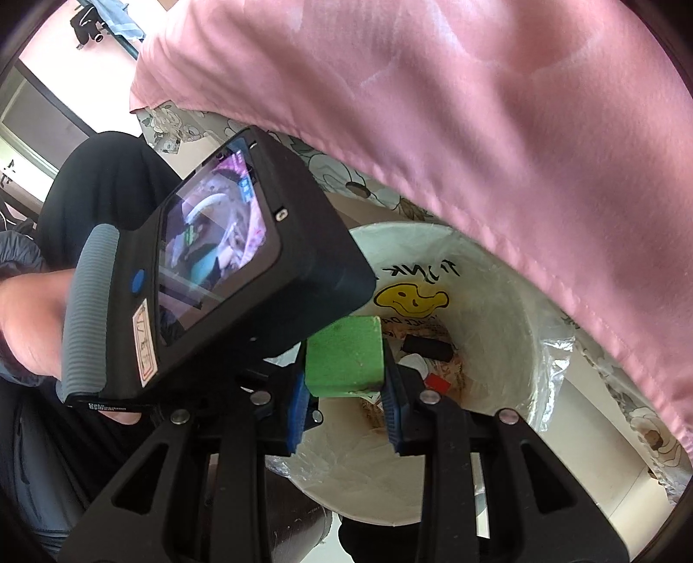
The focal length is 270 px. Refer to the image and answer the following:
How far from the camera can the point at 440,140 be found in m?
0.073

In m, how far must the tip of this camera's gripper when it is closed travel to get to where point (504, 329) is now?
0.152

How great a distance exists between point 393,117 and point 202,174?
2.85 inches

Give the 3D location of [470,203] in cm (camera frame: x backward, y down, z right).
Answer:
(-8.4, -2.9, 4.5)

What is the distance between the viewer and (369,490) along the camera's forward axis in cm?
18.0

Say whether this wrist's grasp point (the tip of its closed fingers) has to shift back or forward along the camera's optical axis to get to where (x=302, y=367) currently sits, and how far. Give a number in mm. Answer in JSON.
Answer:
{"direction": "back", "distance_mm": 33}

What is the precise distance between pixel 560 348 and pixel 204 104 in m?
0.349

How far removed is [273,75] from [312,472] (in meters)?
0.271

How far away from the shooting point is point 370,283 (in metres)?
0.068

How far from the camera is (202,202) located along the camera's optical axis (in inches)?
2.92

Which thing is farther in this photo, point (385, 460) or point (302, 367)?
point (385, 460)

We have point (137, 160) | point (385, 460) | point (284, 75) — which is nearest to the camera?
point (284, 75)

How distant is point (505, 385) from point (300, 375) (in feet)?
0.632

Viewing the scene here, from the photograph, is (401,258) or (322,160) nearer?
(322,160)

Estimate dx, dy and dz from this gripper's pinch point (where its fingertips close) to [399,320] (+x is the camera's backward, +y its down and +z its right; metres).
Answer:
(-0.277, 0.020, 0.086)

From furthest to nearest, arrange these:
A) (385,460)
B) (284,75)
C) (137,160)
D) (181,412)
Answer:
1. (385,460)
2. (137,160)
3. (284,75)
4. (181,412)

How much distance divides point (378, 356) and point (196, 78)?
23.5cm

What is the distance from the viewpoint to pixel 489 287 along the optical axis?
0.202 meters

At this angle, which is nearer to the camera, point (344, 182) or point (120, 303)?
point (120, 303)

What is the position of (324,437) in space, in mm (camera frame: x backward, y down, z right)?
(-245, 161, -20)

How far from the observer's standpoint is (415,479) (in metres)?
0.193

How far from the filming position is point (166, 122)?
43.2 centimetres

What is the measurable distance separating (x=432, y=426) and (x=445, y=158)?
8.5cm

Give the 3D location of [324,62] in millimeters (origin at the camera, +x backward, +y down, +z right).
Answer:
(-71, -80, -7)

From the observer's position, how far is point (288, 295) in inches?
2.10

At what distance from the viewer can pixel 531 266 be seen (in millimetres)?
78

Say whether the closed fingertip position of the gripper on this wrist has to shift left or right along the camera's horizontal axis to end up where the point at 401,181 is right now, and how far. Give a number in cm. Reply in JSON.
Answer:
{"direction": "right", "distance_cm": 2.3}
